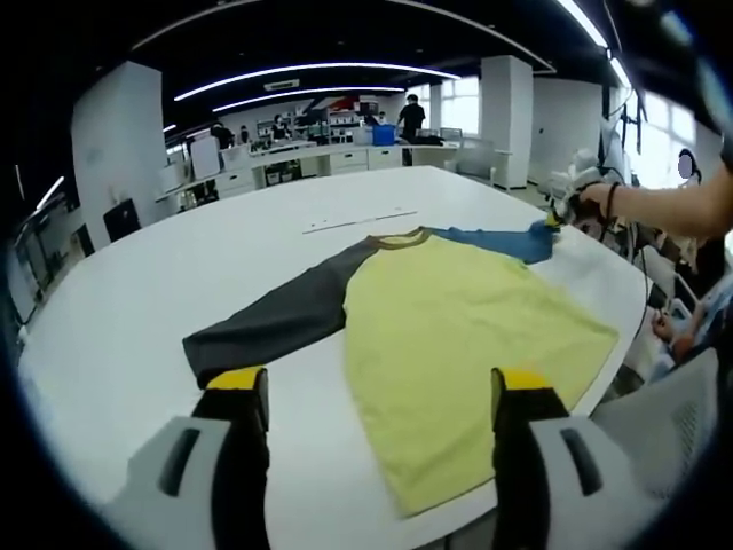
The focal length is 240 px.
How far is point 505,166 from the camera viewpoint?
337.0cm

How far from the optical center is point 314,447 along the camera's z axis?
0.552 feet

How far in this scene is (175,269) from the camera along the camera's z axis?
429mm

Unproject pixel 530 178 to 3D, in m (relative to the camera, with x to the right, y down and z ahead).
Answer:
(3.245, -1.944, 4.088)

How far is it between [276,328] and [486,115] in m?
4.890

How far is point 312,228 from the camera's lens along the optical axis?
1.810 feet

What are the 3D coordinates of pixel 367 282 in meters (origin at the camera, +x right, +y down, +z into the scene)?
(-0.015, 0.018, 0.358)

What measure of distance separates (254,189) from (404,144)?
165.4cm

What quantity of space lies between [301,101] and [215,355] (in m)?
7.061

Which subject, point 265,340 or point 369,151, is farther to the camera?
point 369,151

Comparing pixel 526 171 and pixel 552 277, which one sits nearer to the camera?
pixel 552 277

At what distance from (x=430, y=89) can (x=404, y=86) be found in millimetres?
899

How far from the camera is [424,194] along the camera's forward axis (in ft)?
2.503

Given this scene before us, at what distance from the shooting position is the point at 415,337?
275 millimetres

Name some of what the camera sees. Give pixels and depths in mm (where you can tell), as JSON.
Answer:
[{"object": "white table", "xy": [138, 287]}, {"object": "blue sleeve", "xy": [504, 241], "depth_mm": 475}, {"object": "dark grey sleeve", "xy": [275, 321], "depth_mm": 293}, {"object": "seated person", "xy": [684, 344]}, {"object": "thin pale strip", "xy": [363, 220], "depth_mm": 578}]

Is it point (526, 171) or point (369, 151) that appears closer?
point (369, 151)

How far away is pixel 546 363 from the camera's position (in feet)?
0.723

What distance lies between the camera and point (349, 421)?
0.193m
